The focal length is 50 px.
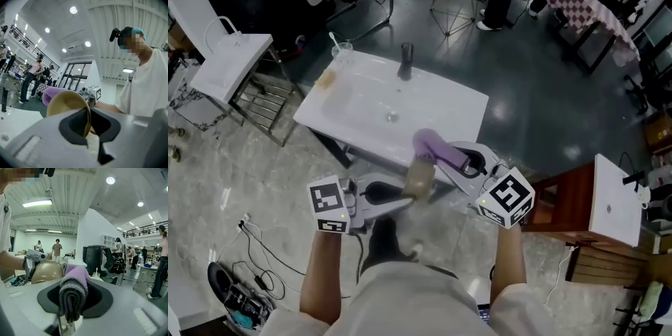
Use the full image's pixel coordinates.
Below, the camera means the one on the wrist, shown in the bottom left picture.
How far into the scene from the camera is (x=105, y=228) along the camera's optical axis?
3197 millimetres

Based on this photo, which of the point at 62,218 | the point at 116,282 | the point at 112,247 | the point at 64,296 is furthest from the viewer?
the point at 112,247

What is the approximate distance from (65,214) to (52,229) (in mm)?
2608

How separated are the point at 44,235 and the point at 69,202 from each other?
14.734 feet

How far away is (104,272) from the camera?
1.725 metres

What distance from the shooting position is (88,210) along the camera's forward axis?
9.218ft

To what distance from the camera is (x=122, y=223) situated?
19.143ft

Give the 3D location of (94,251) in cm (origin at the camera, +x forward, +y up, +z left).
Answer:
(165.7, 1.6, -33.4)

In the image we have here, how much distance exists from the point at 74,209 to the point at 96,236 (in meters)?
1.773

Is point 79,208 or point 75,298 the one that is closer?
point 75,298

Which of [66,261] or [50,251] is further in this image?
[50,251]

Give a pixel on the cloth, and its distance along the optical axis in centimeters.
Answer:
[73,291], 7.2 centimeters

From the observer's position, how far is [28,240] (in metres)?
3.881

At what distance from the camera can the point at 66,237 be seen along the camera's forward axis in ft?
16.753

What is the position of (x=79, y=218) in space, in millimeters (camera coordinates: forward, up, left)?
(1992, 1379, 137)

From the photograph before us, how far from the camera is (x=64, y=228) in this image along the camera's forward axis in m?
3.750

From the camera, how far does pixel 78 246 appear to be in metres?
2.004

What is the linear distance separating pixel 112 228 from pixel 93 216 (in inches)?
62.57
